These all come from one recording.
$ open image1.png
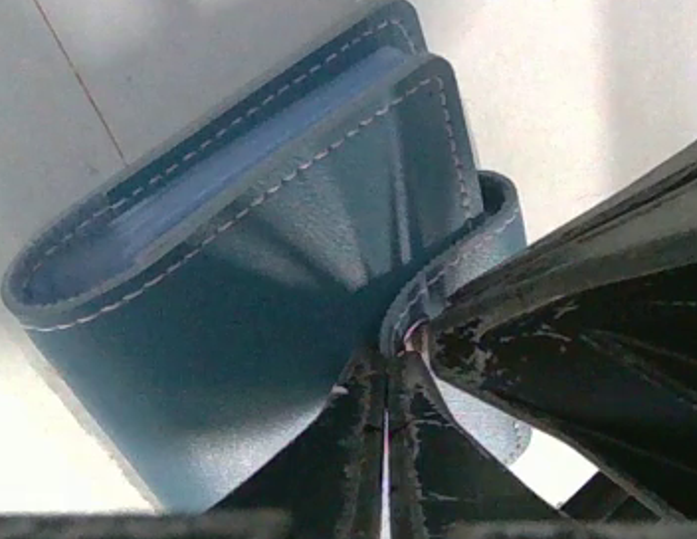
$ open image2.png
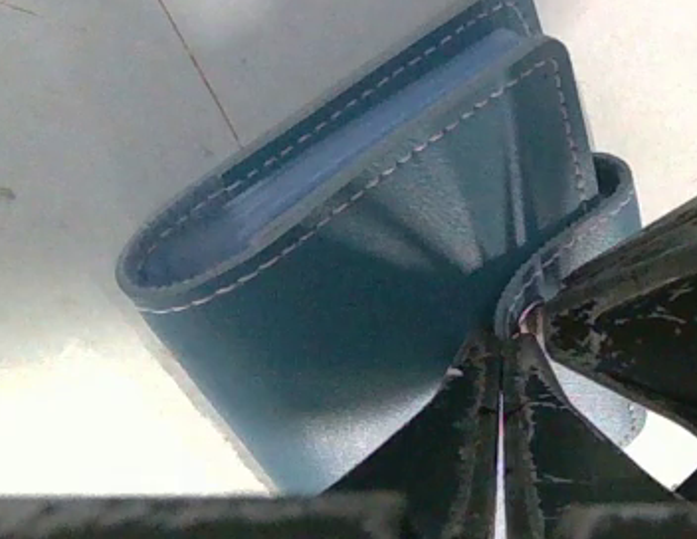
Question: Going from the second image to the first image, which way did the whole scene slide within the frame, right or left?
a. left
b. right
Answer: a

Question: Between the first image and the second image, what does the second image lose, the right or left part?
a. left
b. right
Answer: b

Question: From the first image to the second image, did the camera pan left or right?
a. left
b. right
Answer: a

